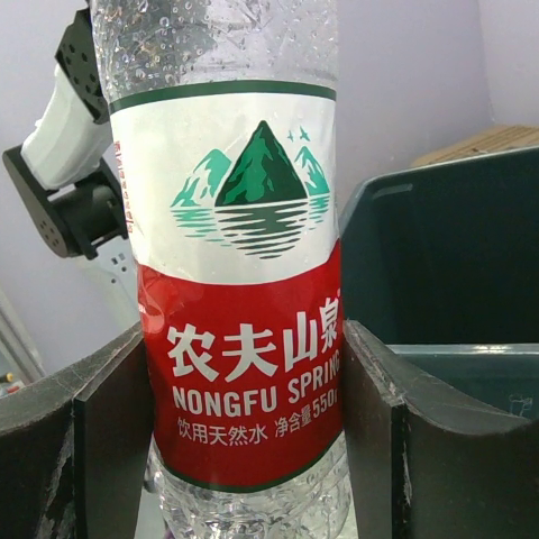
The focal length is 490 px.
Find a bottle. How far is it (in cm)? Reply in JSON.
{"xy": [219, 66], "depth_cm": 9.6}
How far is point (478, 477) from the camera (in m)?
0.051
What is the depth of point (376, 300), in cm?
42.7
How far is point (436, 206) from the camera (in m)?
0.453
